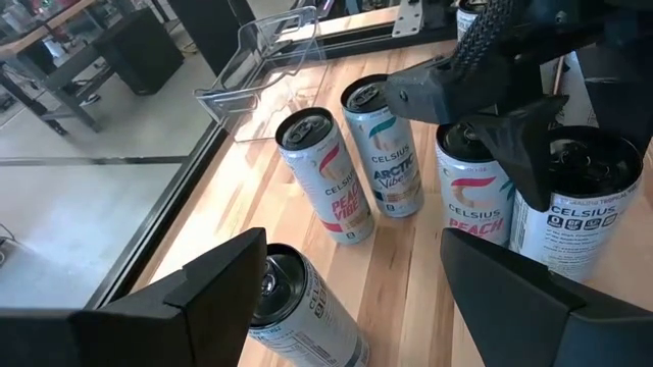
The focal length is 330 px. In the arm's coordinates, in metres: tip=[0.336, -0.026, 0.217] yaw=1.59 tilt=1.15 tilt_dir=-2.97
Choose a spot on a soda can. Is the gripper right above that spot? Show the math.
Soda can: pixel (309, 138)
Spot straight below the gripper: below the image
Offset right in the image ≈ -0.052 m
Offset up in the image ≈ 0.162 m
Image right, in the arm's axes = (cos(yaw), sin(yaw)) = (cos(1.59), sin(1.59)) = (-0.019, 1.000)
Image up, in the arm's axes = (-sin(yaw), cos(yaw)) = (-1.000, -0.019)
Move = offset right · image right + offset up · image up = -0.052 · (-0.019, 1.000) + 0.162 · (-1.000, -0.019) = (-0.161, -0.055) m
New position = tip + move = (0.336, -0.026) + (-0.161, -0.055) = (0.175, -0.081) m
Length of the move = √((-0.161)² + (-0.055)²) = 0.170 m
Lined up (within 0.02 m)? 0.170 ≥ 0.02, so no
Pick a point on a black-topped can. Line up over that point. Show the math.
Black-topped can: pixel (476, 188)
Spot straight below the gripper: below the image
Offset right in the image ≈ 0.062 m
Offset up in the image ≈ 0.089 m
Image right, in the arm's axes = (cos(yaw), sin(yaw)) = (cos(1.59), sin(1.59)) = (-0.019, 1.000)
Image up, in the arm's axes = (-sin(yaw), cos(yaw)) = (-1.000, -0.019)
Move = offset right · image right + offset up · image up = 0.062 · (-0.019, 1.000) + 0.089 · (-1.000, -0.019) = (-0.090, 0.060) m
New position = tip + move = (0.336, -0.026) + (-0.090, 0.060) = (0.246, 0.034) m
Length of the move = √((-0.090)² + 0.060²) = 0.108 m
Already lined up (within 0.02 m)? 0.108 ≥ 0.02, so no
